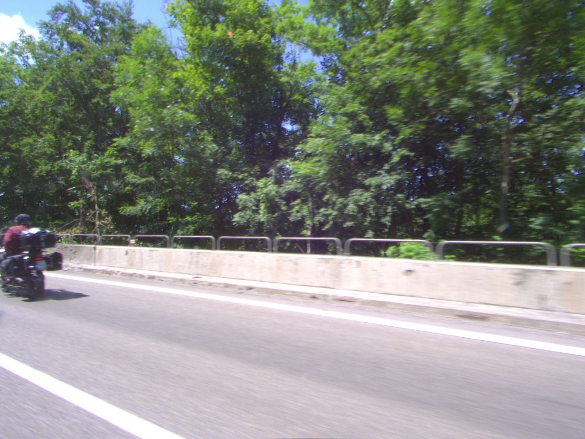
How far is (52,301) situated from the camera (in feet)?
25.3

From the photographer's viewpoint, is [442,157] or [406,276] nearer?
[406,276]

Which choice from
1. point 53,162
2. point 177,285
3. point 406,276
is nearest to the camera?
point 406,276

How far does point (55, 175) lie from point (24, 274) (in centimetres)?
2141

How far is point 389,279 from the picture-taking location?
7338 millimetres

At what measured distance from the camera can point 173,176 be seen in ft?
54.9

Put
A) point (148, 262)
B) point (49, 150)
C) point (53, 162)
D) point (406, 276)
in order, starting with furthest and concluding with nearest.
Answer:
point (53, 162) > point (49, 150) > point (148, 262) > point (406, 276)

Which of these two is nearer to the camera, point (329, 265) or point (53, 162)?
point (329, 265)

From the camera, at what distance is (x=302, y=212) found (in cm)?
1502

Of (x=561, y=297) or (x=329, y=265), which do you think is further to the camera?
(x=329, y=265)

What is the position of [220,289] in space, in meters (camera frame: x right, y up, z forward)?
(-1.78, -1.66, 8.95)

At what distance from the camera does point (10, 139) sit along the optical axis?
2492 centimetres

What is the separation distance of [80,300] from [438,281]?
731 centimetres

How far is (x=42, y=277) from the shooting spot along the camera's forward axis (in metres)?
7.79

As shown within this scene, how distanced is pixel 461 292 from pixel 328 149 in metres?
8.74

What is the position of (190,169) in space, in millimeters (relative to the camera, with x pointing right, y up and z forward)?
(-4627, 2203, 16611)

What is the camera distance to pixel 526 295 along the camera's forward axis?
5.96m

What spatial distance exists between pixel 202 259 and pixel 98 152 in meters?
16.9

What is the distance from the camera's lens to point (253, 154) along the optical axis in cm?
2032

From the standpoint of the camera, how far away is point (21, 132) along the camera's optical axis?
24.9 m

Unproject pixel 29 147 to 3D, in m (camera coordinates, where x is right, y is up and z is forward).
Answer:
(-16.57, 4.36, 23.37)

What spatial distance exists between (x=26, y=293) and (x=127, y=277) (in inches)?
111

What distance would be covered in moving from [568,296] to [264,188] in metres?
13.1
